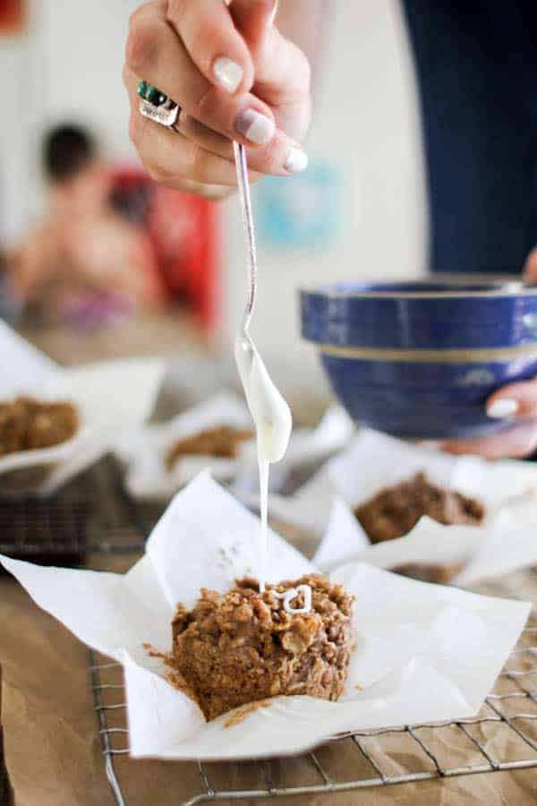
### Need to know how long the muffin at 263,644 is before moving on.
About 6.5 centimetres, I think.

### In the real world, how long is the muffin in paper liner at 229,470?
I'd guess 12.8 centimetres.

